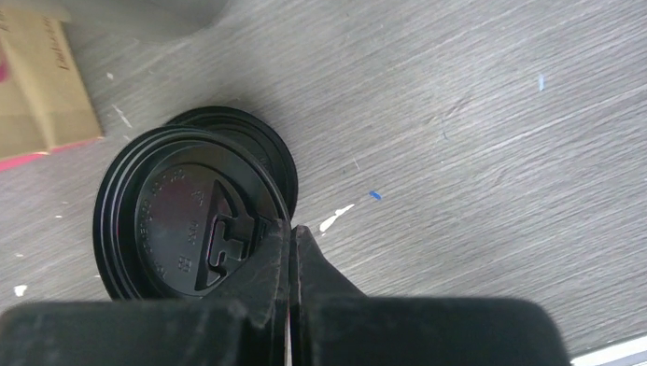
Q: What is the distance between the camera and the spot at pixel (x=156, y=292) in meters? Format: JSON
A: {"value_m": 0.177}
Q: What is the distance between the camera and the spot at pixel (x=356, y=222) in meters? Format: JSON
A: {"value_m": 0.260}
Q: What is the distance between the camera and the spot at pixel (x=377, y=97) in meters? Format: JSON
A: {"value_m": 0.242}
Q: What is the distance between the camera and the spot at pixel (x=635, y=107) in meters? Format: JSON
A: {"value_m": 0.241}
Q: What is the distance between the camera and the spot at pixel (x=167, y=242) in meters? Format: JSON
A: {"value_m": 0.173}
